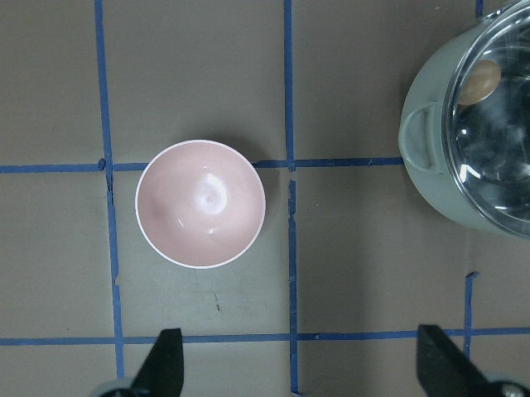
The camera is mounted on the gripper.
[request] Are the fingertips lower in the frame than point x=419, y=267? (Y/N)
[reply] Y.
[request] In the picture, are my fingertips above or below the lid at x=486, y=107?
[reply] Below.
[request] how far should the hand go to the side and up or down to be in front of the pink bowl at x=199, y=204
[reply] Left by 103 mm, then up by 12 mm.
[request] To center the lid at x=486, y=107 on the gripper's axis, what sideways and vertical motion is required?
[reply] Right by 248 mm, then up by 134 mm.
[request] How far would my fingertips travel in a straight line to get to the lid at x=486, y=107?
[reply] About 426 mm.
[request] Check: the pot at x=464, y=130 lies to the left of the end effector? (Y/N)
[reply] N.
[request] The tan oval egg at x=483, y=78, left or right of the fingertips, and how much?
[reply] Right by 225 mm.
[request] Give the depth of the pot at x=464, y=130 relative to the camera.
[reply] About 464 mm.
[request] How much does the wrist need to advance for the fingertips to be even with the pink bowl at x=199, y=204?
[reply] About 344 mm.
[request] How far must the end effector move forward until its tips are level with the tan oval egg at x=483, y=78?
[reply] About 287 mm.
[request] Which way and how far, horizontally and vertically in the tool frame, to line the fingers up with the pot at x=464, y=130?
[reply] Right by 224 mm, then up by 107 mm.
